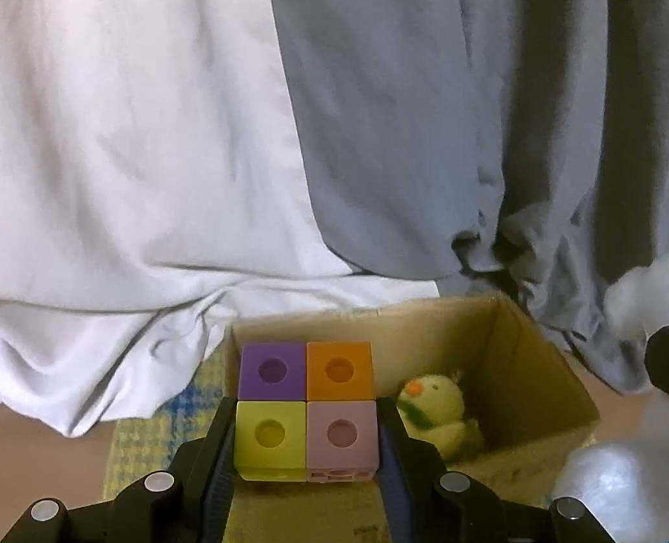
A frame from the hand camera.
1. depth of the open cardboard box at (x=537, y=361)
(in centimeters)
It's roughly 28 cm from the lens.
2. Give me the depth of the yellow plush chick at (x=434, y=406). (in centimeters)
The yellow plush chick at (x=434, y=406) sits about 31 cm away.
3. the camera and the point at (x=216, y=188) less than 51 cm apart? True or false?
true
4. What is the distance between the camera and the point at (x=430, y=119) in centimeters?
The depth is 35 cm.
5. The point at (x=33, y=472) and the point at (x=36, y=419): how much farther off is the second one in centimeters?
About 6 cm.
6. The point at (x=530, y=491) is how far from the yellow plush chick at (x=434, y=406) in centimeters?
Roughly 11 cm in a straight line.
